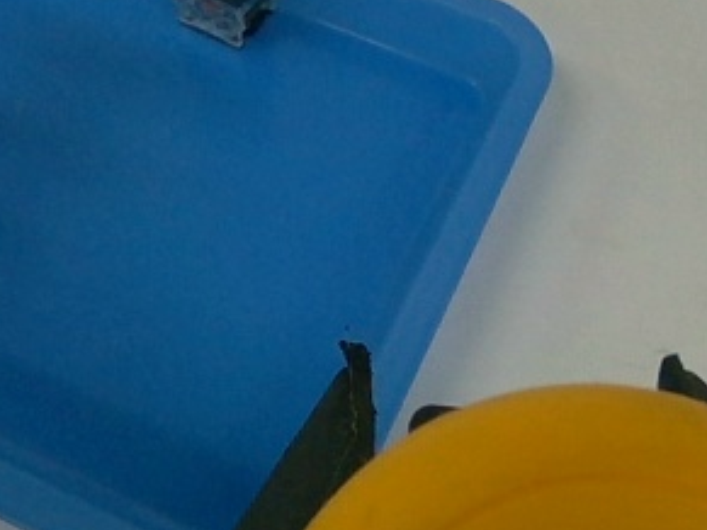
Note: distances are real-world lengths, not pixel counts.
I'm wondering how far the spot at pixel x=647, y=426 is from the spot at pixel x=397, y=404.

233 millimeters.

Using depth, how far is the spot at pixel x=477, y=13 from the spot at pixel x=637, y=71?

85 millimeters.

What is the distance between the camera and the spot at pixel x=647, y=426?

71 millimeters.

Of the spot at pixel x=477, y=13 and the spot at pixel x=397, y=404, is the latter farther from the camera?

No.

Depth reading at the spot at pixel x=637, y=71?

426 millimeters.

